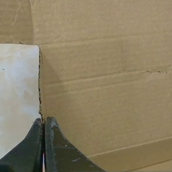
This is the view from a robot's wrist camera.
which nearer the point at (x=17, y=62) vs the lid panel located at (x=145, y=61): lid panel located at (x=145, y=61)
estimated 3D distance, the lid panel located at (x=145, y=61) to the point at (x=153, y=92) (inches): 1
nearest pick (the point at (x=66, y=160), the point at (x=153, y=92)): point at (x=66, y=160)
